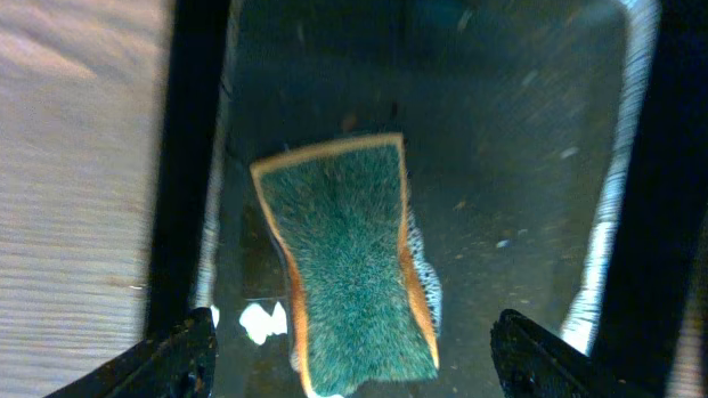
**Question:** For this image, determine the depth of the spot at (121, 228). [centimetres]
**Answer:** Looks like 14.6 centimetres.

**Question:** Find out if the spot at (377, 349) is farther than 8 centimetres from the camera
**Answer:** Yes.

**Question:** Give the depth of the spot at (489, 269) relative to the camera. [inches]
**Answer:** It's about 6.3 inches away.

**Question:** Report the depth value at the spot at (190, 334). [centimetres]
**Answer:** The depth is 8.5 centimetres.

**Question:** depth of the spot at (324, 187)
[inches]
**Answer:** It's about 5.7 inches away.

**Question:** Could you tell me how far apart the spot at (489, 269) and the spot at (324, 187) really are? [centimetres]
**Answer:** That's roughly 8.0 centimetres.

